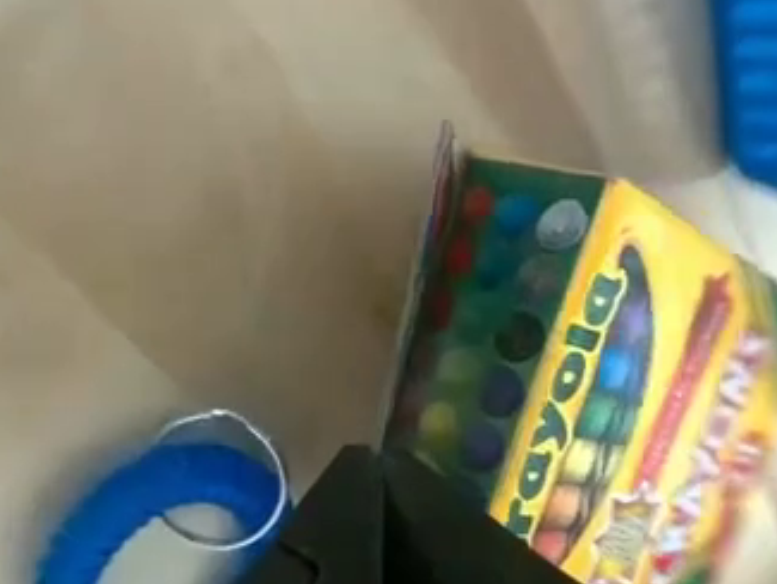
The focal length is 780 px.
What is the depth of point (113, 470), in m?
0.13
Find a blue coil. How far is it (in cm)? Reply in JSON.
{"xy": [151, 508], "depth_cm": 12.8}
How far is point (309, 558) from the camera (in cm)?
7.1
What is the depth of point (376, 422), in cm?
14.9
